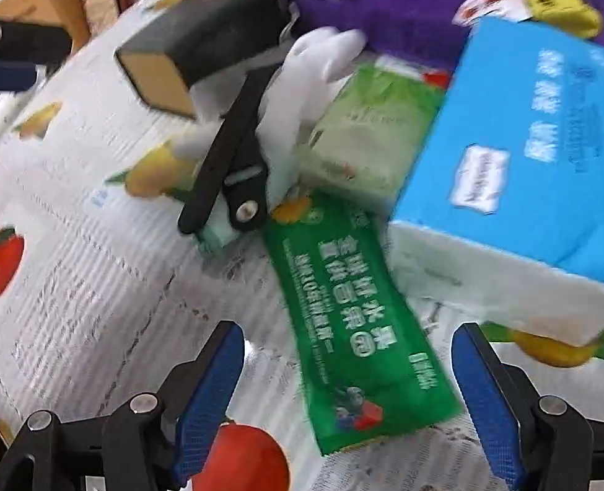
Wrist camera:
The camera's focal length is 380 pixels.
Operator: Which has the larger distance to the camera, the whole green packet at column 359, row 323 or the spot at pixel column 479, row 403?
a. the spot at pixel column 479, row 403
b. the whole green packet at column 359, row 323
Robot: b
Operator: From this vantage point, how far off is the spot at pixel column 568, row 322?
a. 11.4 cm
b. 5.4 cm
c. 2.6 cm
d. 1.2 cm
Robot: a
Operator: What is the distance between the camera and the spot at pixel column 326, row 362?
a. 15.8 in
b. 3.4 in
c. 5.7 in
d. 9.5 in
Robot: c
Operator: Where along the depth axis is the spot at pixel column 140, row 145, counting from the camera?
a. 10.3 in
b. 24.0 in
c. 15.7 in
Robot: a
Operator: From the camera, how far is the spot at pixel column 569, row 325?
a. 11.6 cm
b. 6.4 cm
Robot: a
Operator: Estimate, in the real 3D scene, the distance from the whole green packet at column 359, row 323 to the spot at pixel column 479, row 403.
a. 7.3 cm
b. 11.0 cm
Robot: a
